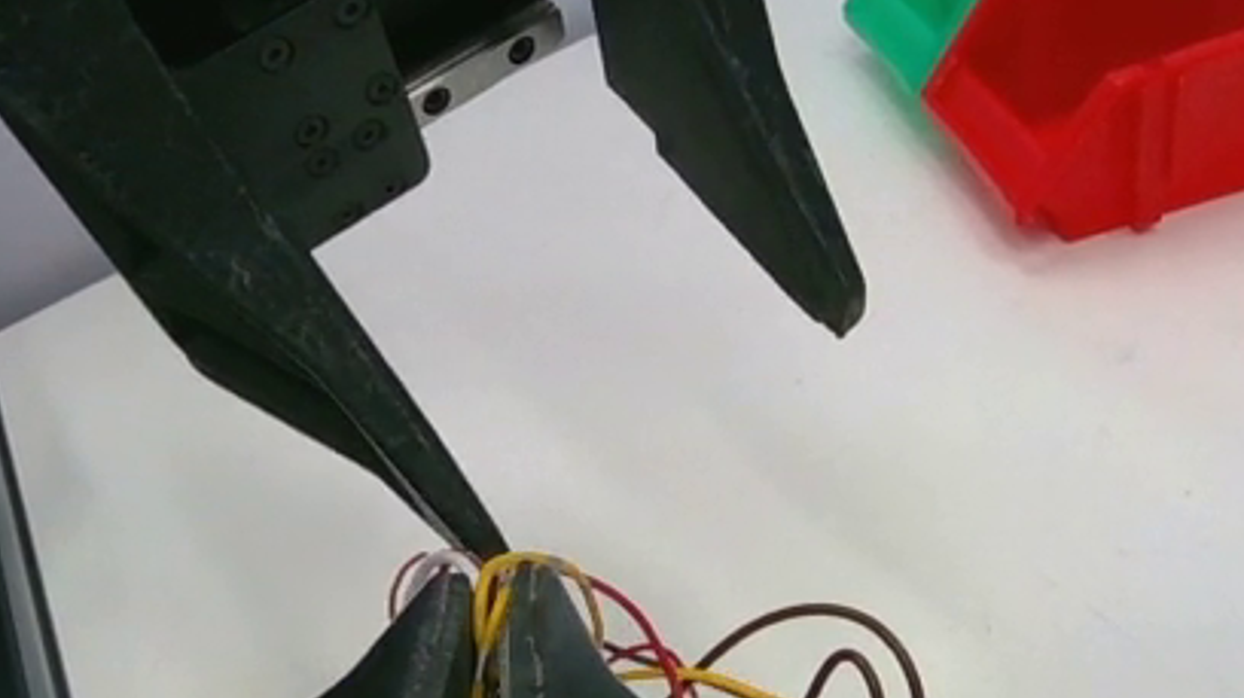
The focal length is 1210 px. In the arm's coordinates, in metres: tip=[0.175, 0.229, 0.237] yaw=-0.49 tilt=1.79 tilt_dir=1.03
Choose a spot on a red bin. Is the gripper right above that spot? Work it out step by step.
Red bin: at (1205, 56)
Spot straight below the gripper: below the image
Error right in the image ~ 0.239 m
Error up in the image ~ 0.347 m
Image right, in the arm's axes = (cos(yaw), sin(yaw)) = (cos(-0.49), sin(-0.49)) = (0.882, -0.471)
Image up, in the arm's axes = (-sin(yaw), cos(yaw)) = (0.471, 0.882)
Move = error right * image right + error up * image up = 0.239 * (0.882, -0.471) + 0.347 * (0.471, 0.882) = (0.374, 0.193) m
Target = tip + move = (0.175, 0.229) + (0.374, 0.193) = (0.549, 0.422) m
Distance to move = sqrt(0.374**2 + 0.193**2) = 0.421 m
Lined up (within 0.02 m)? 0.421 >= 0.02, so no
